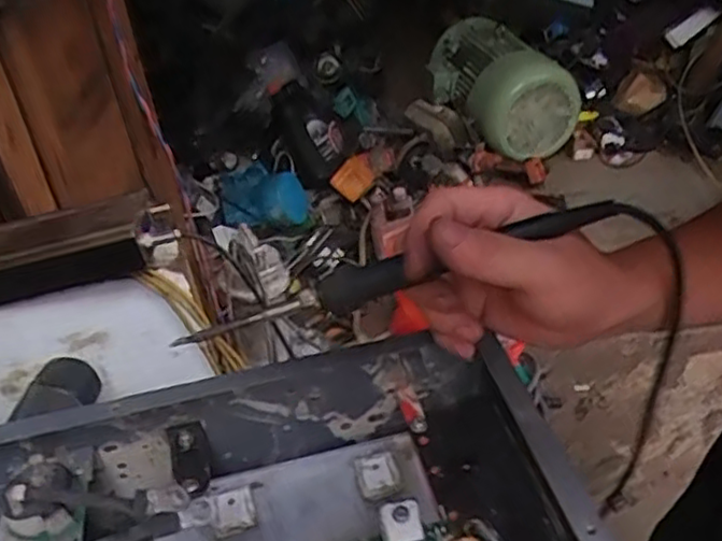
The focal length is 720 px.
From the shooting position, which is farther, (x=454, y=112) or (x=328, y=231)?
(x=454, y=112)

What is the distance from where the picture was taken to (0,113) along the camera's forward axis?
1.005m

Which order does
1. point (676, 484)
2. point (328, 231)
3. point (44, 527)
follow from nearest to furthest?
point (44, 527) → point (676, 484) → point (328, 231)

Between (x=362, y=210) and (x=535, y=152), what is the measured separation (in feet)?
1.946

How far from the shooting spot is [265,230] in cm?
191.4

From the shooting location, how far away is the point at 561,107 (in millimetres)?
2329

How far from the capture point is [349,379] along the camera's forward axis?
436mm

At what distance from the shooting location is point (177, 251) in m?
0.679

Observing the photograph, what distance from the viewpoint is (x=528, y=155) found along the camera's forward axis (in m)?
2.296

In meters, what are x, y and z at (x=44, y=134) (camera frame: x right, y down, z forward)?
(-0.466, -0.200, 1.092)

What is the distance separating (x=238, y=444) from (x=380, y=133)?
1.933 meters

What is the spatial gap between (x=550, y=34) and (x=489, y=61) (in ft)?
1.139

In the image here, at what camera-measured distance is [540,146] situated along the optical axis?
90.71 inches

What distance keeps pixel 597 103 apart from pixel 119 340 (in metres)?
2.248

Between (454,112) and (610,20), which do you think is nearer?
(454,112)

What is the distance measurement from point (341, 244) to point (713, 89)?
1.351m

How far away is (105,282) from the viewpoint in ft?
2.117

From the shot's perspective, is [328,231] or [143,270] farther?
[328,231]

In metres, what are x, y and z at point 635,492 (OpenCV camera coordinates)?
(0.575, 0.464, 1.490)

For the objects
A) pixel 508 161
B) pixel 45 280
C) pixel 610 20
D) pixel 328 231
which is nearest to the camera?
pixel 45 280

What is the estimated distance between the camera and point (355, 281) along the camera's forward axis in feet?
1.145

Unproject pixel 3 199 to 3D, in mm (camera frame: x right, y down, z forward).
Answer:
(-520, -104, 1082)

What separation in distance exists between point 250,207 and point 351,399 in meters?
1.529
